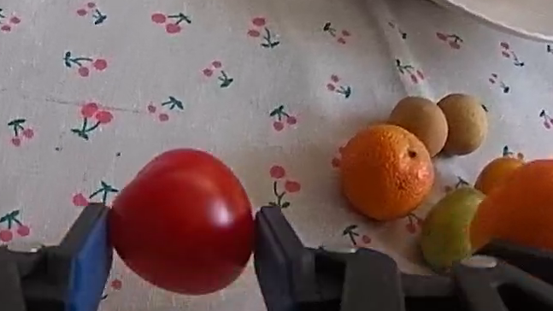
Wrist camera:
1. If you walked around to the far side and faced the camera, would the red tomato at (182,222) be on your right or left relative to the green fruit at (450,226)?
right
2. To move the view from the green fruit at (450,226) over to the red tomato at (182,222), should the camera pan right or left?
left
